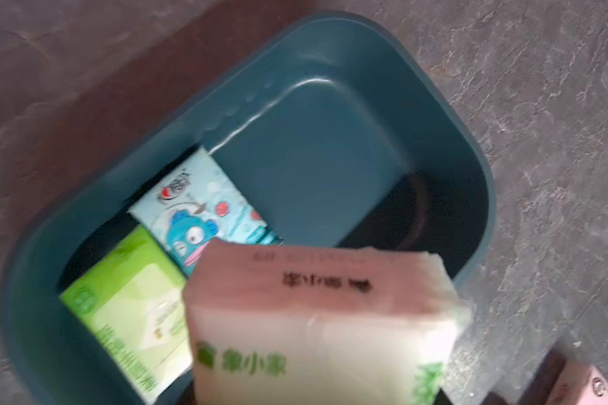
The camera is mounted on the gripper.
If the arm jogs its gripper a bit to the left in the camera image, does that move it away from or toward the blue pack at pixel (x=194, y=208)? Toward
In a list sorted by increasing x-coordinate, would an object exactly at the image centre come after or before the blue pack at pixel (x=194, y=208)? After
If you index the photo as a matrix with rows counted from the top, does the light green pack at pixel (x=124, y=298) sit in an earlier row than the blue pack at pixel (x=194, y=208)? No
